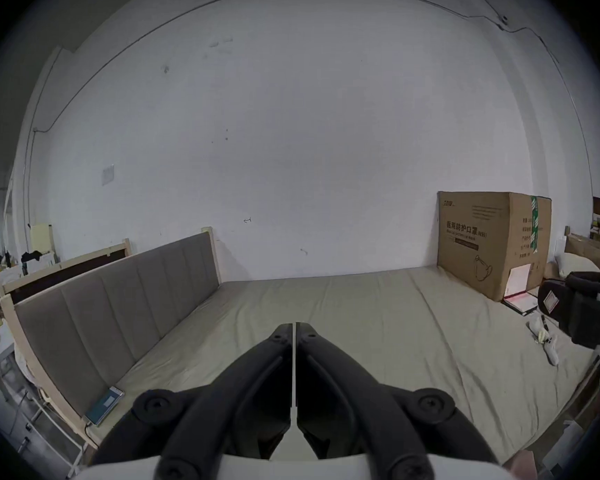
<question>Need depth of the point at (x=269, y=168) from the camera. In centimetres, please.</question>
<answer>112.9 centimetres</answer>
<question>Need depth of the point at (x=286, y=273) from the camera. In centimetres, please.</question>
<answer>124.0 centimetres</answer>
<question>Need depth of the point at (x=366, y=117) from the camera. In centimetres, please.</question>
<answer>102.5 centimetres</answer>
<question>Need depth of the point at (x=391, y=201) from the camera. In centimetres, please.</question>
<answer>112.3 centimetres</answer>
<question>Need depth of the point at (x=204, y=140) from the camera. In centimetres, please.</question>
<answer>110.6 centimetres</answer>
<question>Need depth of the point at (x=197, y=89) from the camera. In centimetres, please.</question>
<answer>102.5 centimetres</answer>
